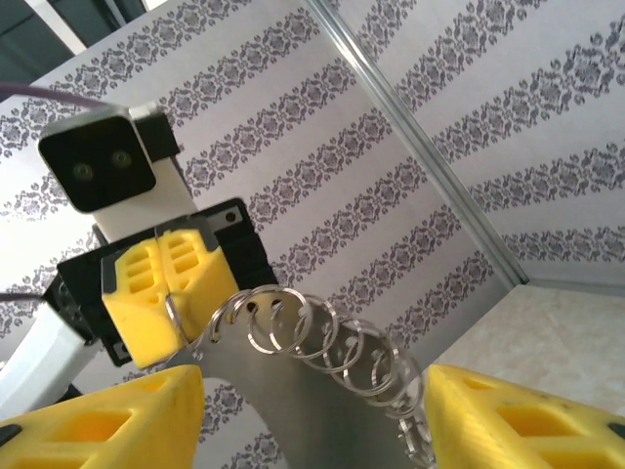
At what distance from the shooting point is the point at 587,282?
2.337 ft

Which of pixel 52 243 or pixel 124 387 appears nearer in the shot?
pixel 124 387

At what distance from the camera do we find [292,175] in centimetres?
82.6

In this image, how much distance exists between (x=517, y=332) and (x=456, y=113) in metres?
0.423

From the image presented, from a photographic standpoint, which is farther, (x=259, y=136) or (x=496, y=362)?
(x=259, y=136)

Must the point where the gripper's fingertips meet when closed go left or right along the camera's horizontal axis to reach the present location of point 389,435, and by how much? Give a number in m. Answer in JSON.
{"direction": "right", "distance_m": 0.026}

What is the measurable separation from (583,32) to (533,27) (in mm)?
64

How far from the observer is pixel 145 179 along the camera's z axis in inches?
7.81

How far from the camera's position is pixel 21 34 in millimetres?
3117

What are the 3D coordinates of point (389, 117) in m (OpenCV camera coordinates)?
(0.171, -0.271, 0.860)

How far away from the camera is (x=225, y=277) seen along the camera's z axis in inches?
6.35

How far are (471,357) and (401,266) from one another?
23.3cm

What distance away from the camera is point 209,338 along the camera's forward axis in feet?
0.464

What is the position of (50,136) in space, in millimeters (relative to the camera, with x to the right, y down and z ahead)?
(-118, -46, 171)

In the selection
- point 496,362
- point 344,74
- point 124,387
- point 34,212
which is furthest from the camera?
point 344,74

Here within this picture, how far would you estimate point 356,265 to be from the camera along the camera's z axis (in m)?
0.843

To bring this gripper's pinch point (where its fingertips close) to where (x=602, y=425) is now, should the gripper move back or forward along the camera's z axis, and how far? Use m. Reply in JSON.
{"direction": "back", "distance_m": 0.031}

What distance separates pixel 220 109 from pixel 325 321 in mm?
753

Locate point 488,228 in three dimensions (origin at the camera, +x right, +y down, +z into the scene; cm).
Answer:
(39.8, -2.4, 86.5)

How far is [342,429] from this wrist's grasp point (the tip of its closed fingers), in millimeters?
54

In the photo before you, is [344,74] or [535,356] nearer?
[535,356]

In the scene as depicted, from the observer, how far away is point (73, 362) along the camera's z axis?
0.331 m

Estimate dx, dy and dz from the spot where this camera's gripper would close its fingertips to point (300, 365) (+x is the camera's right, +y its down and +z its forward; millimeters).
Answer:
(-5, 11, 45)

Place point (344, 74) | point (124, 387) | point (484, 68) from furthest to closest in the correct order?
1. point (344, 74)
2. point (484, 68)
3. point (124, 387)

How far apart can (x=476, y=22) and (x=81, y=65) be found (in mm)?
728

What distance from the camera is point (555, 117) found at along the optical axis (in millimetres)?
556

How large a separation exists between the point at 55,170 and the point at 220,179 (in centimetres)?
63.3
